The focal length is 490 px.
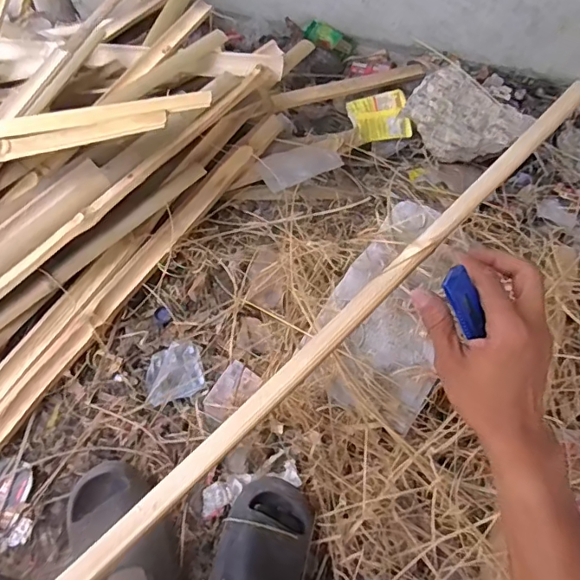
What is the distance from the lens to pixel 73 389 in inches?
29.44

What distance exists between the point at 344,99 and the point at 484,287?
2.620 ft

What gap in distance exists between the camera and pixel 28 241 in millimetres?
761

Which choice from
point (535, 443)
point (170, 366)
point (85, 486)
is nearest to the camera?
point (535, 443)

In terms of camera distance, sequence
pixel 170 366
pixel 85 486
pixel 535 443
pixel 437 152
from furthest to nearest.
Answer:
pixel 437 152, pixel 170 366, pixel 85 486, pixel 535 443

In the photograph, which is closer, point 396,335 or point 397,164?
point 396,335

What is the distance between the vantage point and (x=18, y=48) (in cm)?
92.0

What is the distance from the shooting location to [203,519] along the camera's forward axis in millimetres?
689

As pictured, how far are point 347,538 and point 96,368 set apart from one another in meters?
0.447

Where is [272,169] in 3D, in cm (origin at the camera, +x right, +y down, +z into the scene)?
(-3.3, -22.3, 91.0)

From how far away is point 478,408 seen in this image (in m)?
0.371

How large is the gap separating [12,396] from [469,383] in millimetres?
644

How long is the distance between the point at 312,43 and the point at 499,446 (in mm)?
950

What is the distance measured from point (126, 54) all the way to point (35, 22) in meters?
0.361

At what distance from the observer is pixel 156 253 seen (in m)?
0.819

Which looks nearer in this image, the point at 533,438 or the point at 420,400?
the point at 533,438

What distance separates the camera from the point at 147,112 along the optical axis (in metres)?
0.742

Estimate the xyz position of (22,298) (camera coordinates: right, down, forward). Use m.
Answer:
(-0.401, 0.012, 0.740)

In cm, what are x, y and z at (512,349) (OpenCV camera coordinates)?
(16.1, 4.3, 35.6)

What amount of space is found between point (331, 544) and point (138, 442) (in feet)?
1.028

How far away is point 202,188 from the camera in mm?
865

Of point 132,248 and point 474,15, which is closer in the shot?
point 132,248

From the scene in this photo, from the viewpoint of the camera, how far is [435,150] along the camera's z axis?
0.973m
